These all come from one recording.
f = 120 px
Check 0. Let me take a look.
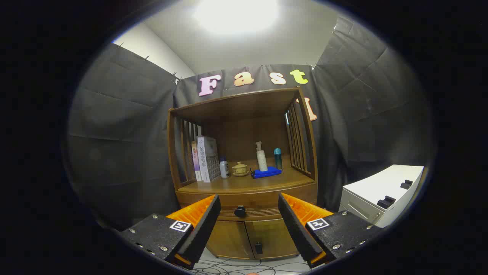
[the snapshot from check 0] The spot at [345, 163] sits 0.87 meters from the camera.
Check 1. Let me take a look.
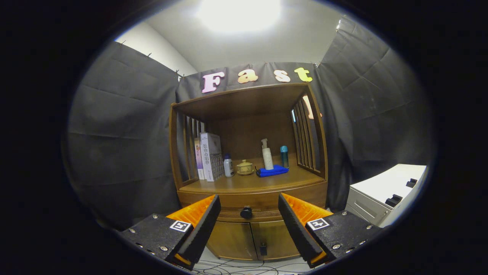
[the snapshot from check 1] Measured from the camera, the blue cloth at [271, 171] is 0.54 meters away.
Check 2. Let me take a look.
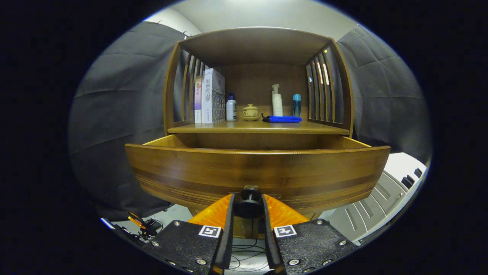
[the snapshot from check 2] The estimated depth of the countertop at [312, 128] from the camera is 0.29 meters.
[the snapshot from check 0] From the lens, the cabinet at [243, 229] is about 0.36 meters away.
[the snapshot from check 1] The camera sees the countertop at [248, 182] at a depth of 0.47 meters.
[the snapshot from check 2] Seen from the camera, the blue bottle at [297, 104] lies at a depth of 0.49 meters.
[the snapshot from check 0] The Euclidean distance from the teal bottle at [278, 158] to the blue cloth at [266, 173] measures 0.12 meters.
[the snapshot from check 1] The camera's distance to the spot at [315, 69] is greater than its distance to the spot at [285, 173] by 0.68 meters.
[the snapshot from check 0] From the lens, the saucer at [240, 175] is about 0.62 meters away.
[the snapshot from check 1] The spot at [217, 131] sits 0.76 meters from the camera.
